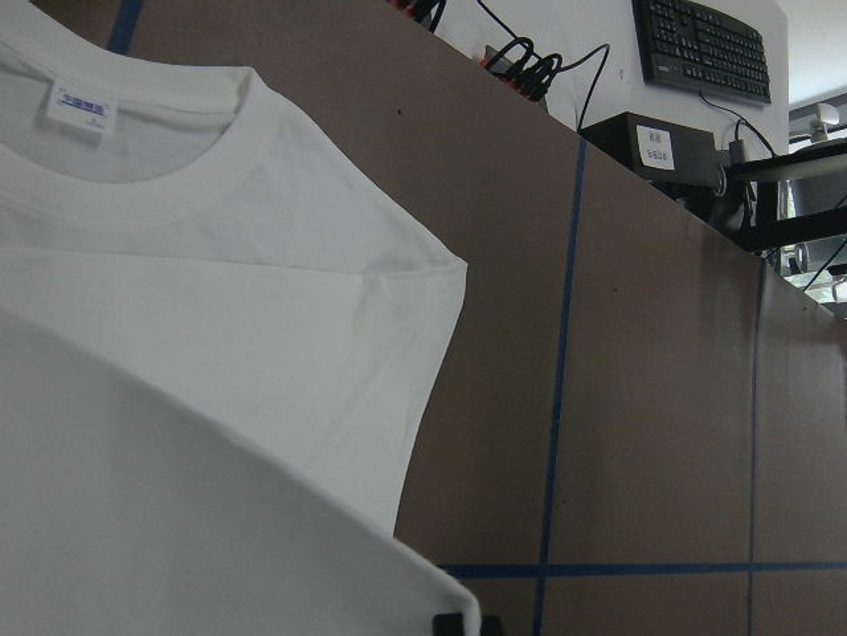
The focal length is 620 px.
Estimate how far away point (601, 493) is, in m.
0.574
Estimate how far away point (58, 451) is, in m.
0.271
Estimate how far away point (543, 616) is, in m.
0.506
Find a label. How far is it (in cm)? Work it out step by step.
Position in the image: (654, 142)
Endpoints: (653, 128), (658, 169)
Apparent span = sqrt((658 - 653)^2 + (169 - 128)^2) = 41 px
Physical span ≈ 5.3 cm
Depth = focal length * physical span / apparent span = 620 * 5.3 / 41 = 80.1 cm
